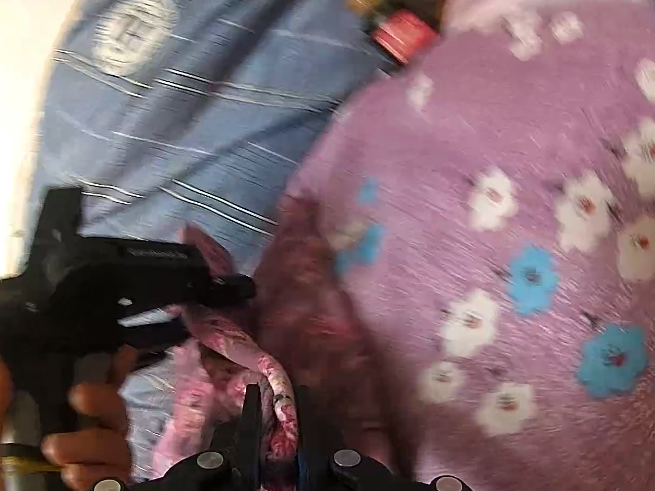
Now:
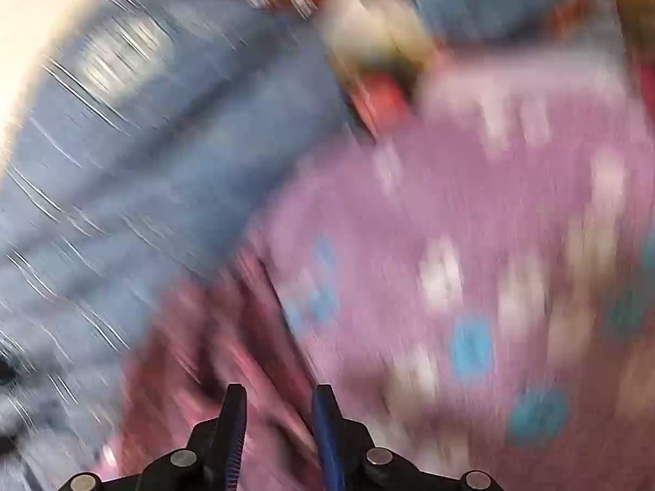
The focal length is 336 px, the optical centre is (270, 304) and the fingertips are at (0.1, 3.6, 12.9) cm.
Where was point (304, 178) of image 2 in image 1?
[339, 116]
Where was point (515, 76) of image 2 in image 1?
out of view
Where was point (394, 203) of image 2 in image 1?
[432, 125]
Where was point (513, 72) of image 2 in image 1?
out of view
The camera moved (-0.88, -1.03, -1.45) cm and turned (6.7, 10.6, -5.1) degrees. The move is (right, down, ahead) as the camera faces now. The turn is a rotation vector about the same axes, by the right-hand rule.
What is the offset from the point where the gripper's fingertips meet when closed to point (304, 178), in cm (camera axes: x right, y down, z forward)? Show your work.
Match in image 1: (339, 116)
Lens distortion: too large to triangulate
Depth by eye: about 31.0 cm
Right of the camera: about 3.3 cm
Down from the camera: about -12.3 cm
Offset = (right, down, depth) - fingertips = (3.3, -12.3, 31.0) - (0.1, 3.6, 12.9) = (3.2, -15.9, 18.1) cm
Between the fingers? no
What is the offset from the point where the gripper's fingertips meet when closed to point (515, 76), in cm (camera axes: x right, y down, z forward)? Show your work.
Match in image 1: out of view, so can't triangulate
Depth by eye: about 12.8 cm
Right of the camera: about 15.2 cm
Down from the camera: about -14.2 cm
Offset = (right, down, depth) - fingertips = (15.2, -14.2, 12.8) - (0.1, 3.6, 12.9) = (15.1, -17.8, -0.1) cm
Between the fingers? no
